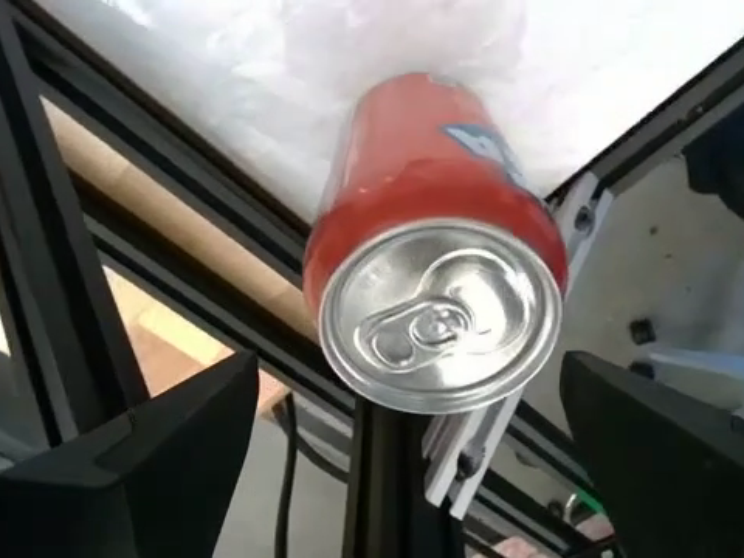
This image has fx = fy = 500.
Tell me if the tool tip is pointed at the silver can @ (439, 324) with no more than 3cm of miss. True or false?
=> true
